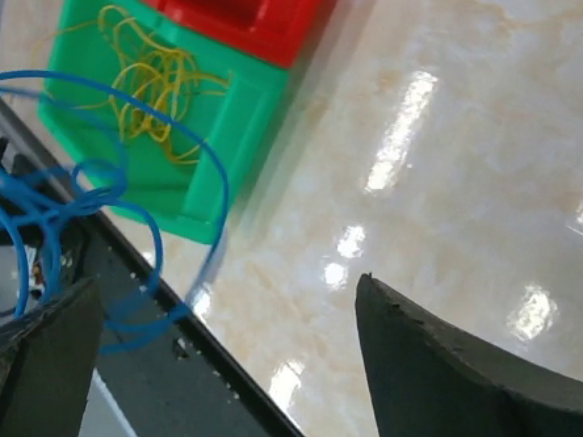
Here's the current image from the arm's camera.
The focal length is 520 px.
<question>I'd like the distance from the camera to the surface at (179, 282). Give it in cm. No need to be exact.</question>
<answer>40 cm.</answer>
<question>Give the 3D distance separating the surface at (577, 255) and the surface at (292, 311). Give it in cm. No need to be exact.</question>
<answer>16 cm.</answer>
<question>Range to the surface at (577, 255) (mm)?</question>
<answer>222 mm.</answer>
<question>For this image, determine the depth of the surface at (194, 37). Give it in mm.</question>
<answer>273 mm.</answer>
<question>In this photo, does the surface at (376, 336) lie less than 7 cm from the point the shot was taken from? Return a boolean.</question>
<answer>False</answer>
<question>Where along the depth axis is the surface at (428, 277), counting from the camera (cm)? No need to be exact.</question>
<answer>26 cm.</answer>
